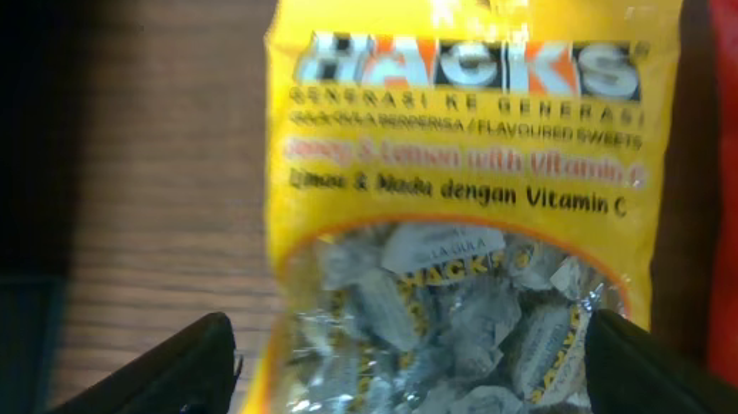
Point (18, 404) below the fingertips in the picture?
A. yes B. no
A
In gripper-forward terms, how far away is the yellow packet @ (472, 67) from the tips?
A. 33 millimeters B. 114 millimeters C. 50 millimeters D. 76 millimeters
C
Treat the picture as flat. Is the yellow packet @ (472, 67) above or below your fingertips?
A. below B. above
B
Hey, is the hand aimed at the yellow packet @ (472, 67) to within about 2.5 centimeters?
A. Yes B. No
B
